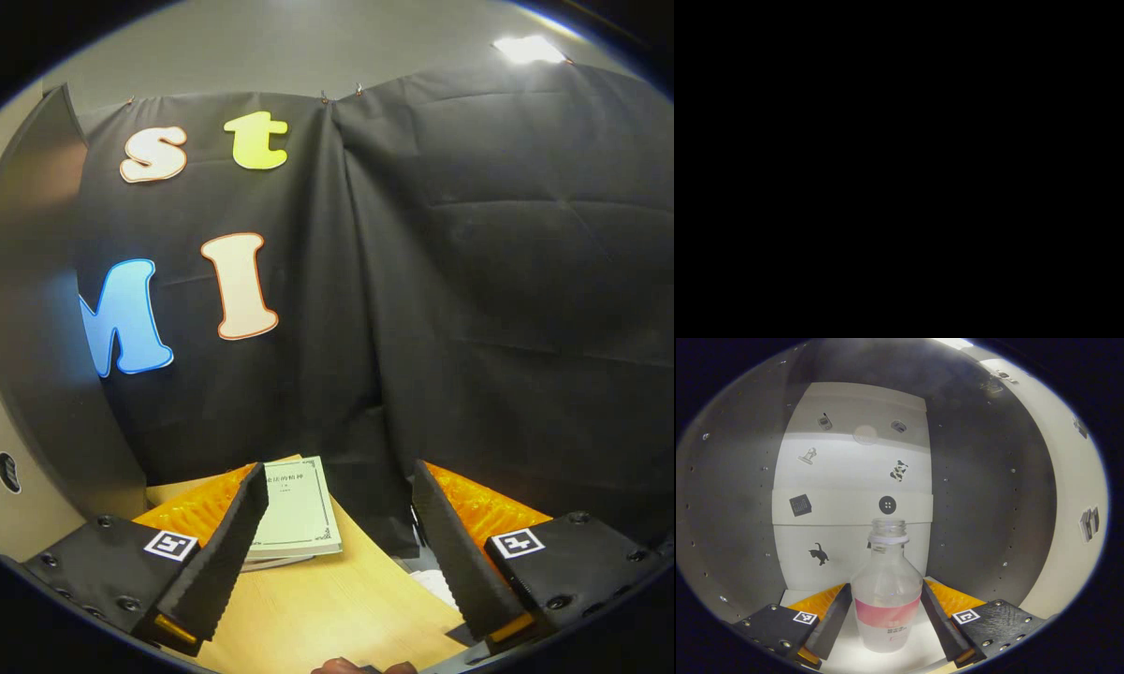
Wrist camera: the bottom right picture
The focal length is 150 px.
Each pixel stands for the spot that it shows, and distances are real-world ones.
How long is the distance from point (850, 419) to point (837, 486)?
18.9 centimetres

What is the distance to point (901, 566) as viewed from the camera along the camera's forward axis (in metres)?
0.115

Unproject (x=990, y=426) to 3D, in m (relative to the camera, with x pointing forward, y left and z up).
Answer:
(0.200, -0.172, 0.165)

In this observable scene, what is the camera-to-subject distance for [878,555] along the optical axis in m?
0.114

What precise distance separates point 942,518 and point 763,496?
14.76 inches

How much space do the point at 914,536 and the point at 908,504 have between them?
8.8cm

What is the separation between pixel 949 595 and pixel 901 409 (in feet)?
1.535

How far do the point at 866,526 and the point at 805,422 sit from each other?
306mm

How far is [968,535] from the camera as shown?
10.58 inches

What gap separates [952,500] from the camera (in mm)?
314

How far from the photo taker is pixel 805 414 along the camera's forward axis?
0.231 m

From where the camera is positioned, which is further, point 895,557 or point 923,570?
point 923,570

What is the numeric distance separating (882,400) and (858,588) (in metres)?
0.465

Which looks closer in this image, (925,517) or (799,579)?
(799,579)

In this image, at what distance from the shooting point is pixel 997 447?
20.0cm

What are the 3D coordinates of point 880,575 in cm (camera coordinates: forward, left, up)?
(10.7, 1.5, -6.4)

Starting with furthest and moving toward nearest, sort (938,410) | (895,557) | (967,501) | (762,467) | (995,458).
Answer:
1. (938,410)
2. (967,501)
3. (995,458)
4. (762,467)
5. (895,557)

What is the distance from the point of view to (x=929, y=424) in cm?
37.1

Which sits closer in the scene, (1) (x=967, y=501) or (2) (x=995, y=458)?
(2) (x=995, y=458)

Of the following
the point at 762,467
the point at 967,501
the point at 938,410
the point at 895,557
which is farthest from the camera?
the point at 938,410

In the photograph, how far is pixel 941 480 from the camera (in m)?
0.344

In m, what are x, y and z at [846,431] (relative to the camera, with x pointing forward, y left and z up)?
(0.281, 0.115, 0.194)

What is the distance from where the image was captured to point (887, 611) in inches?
3.74
